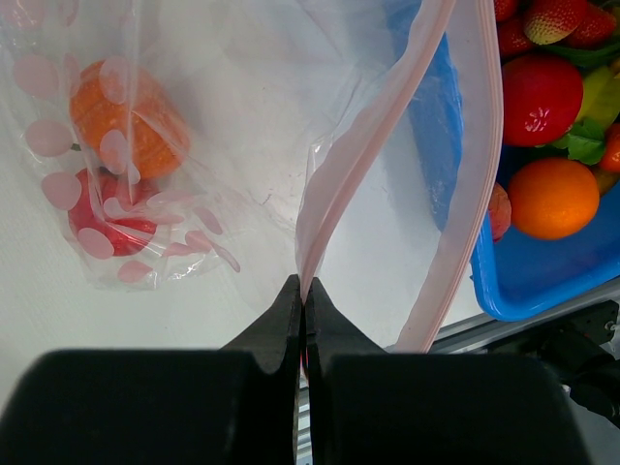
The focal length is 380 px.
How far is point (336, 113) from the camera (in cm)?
33.3
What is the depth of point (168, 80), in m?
0.293
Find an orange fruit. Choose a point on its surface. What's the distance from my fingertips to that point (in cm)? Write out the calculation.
Where the fingertips would meet: pixel (306, 285), depth: about 14.9 cm
Orange fruit: pixel (554, 191), depth: about 32.0 cm
Ahead = object depth - fingertip depth = 32.0 - 14.9 = 17.1 cm
Right of the fingertips: about 21.0 cm
Down from the fingertips: about -5.7 cm
Straight-line distance = sqrt(ahead^2 + right^2 + down^2) = sqrt(17.1^2 + 21.0^2 + (-5.7)^2) = 27.7 cm
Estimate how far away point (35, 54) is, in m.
0.268
